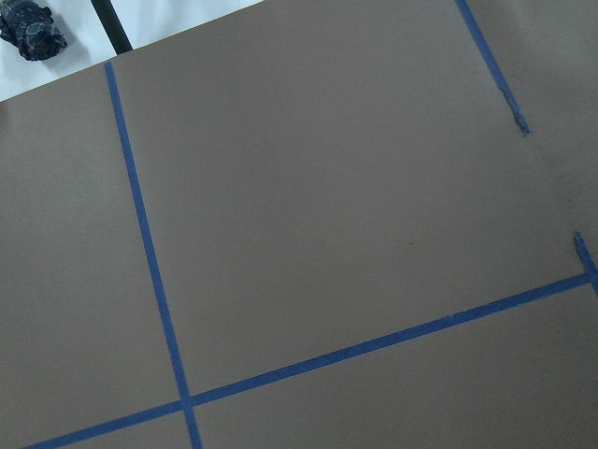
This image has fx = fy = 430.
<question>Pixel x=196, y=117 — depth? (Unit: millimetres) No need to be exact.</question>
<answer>Around 486 mm</answer>
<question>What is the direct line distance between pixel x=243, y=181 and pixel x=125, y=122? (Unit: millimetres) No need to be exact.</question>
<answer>Around 161 mm</answer>
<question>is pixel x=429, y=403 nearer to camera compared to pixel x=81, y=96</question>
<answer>Yes</answer>
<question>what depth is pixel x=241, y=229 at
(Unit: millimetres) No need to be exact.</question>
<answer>Around 452 mm</answer>
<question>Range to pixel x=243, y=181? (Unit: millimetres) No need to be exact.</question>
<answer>Around 462 mm</answer>
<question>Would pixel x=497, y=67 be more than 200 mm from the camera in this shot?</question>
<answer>Yes</answer>
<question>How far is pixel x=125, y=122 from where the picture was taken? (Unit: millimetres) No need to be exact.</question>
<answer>Around 498 mm</answer>
